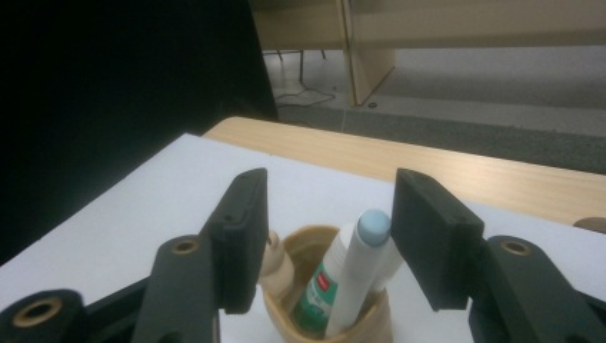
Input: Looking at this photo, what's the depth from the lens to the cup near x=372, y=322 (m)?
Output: 0.160 meters
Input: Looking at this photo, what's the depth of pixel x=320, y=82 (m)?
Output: 2.177 meters
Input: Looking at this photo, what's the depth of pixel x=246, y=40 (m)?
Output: 1.284 meters
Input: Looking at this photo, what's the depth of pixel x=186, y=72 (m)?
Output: 1.263 meters
